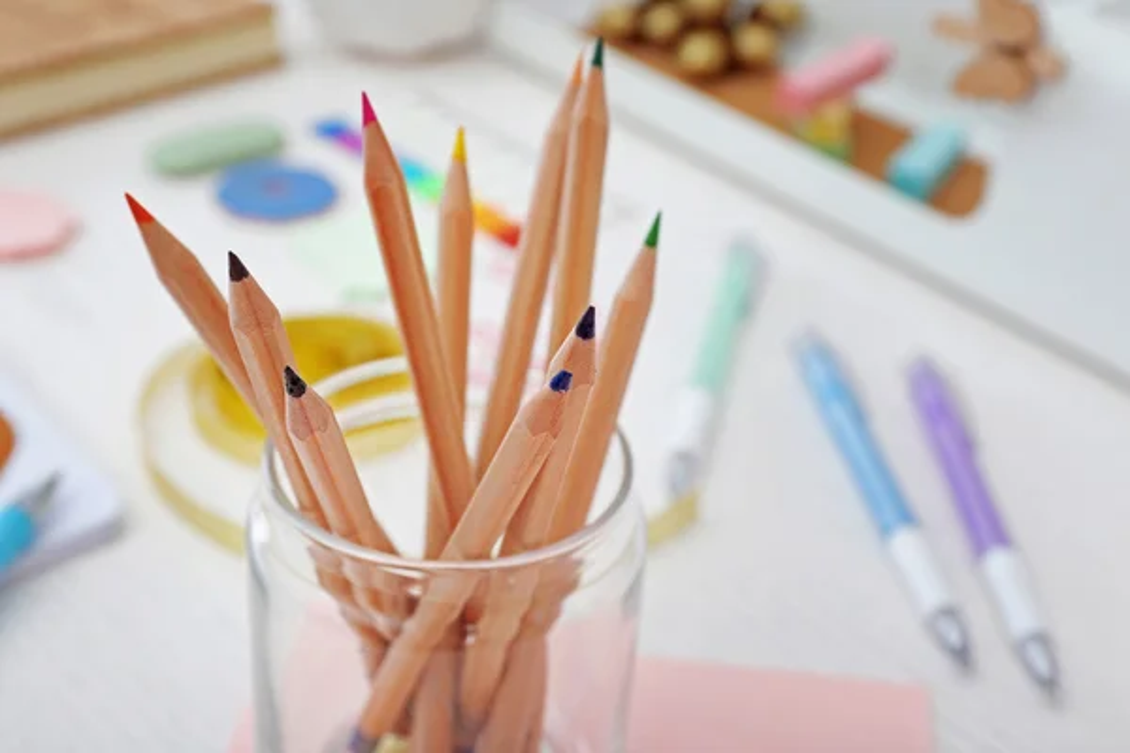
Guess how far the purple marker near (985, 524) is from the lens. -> 73.9 centimeters
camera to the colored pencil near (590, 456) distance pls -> 58.2 centimeters
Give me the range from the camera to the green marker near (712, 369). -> 81.1 centimeters
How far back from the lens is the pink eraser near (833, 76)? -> 95.7 centimeters
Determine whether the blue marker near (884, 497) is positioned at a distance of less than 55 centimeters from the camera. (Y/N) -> N
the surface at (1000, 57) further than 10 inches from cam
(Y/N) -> Y
